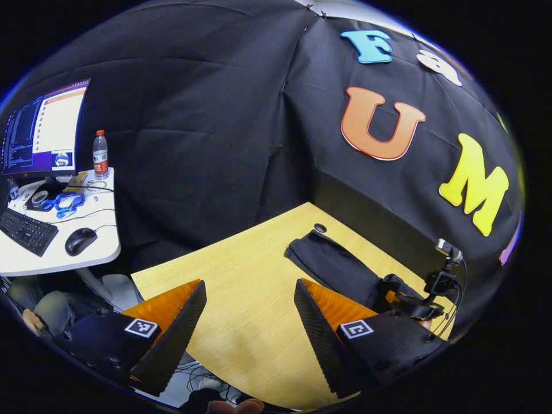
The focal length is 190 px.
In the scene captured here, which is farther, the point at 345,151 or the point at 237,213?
the point at 237,213

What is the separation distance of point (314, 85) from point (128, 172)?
85.5 centimetres

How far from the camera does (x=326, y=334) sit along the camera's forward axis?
0.072 m

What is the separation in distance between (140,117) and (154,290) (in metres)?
0.601

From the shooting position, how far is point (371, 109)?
0.555m

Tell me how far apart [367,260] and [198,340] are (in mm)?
590

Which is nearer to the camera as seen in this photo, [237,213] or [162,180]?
[162,180]

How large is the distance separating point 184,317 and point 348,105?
2.721 feet

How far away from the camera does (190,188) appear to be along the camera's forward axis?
0.708 meters

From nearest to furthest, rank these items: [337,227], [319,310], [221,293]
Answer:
[319,310], [221,293], [337,227]

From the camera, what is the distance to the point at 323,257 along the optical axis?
50.2 cm

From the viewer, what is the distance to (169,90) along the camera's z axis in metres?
0.433

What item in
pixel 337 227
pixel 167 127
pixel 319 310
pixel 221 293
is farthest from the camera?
pixel 337 227

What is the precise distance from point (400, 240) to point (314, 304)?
2.270 feet

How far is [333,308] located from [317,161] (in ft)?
2.357

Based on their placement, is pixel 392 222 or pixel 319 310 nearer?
pixel 319 310

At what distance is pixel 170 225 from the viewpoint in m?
0.736

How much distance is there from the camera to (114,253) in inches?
10.44

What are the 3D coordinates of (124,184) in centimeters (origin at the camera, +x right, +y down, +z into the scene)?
(-56.6, -10.1, 51.8)

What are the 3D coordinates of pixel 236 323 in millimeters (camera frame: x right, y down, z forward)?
(-68, 247, 274)

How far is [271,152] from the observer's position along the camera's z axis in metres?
0.840

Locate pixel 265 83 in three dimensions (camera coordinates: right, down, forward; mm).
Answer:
(-24, -606, 629)

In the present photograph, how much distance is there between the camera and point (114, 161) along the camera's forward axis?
17.48 inches
